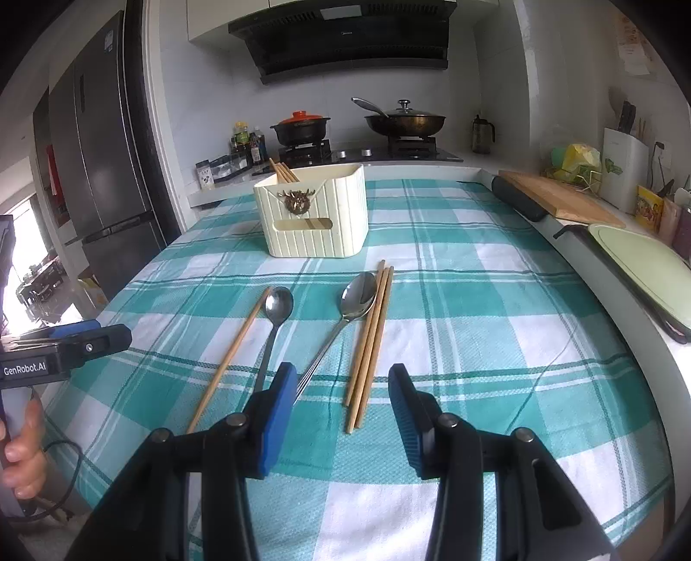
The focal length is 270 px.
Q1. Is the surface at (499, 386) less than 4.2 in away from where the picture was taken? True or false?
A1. False.

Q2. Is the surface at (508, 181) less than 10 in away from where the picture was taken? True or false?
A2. False.

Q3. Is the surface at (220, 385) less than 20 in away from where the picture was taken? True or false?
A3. True.

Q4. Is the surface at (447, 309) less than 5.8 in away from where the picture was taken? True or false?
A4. False.

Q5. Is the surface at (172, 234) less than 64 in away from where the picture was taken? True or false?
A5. True.

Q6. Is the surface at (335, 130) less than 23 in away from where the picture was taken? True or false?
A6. False.

